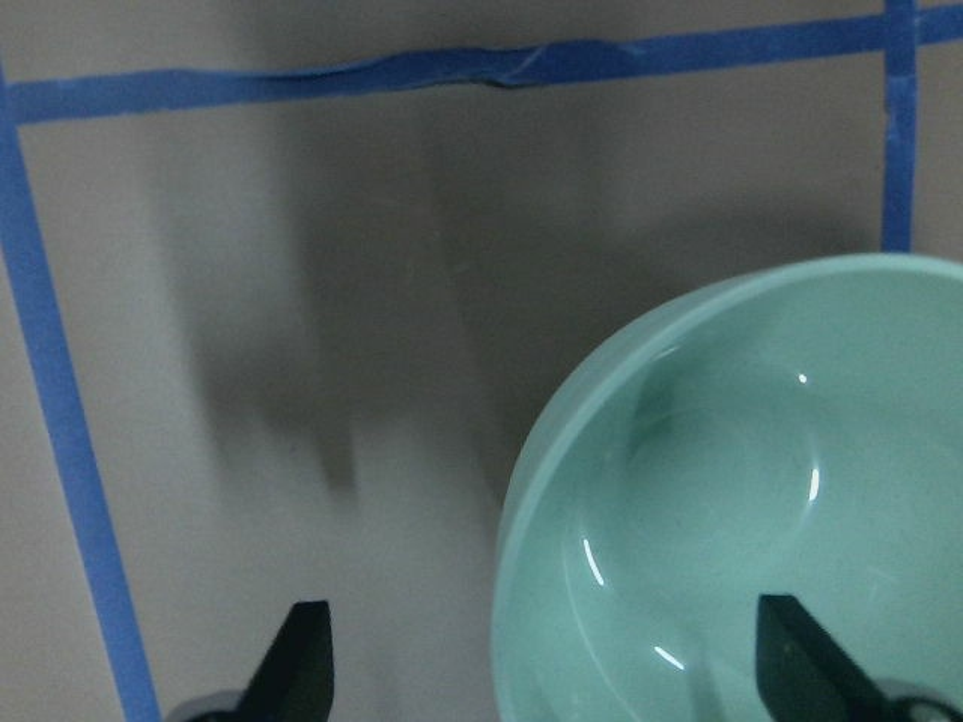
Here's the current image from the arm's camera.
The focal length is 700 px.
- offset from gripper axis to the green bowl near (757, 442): 6.6 cm to the right, 3.0 cm up
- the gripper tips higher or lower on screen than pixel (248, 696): higher
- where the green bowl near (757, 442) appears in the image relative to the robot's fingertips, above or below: above
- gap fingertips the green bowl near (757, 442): 8.6 cm
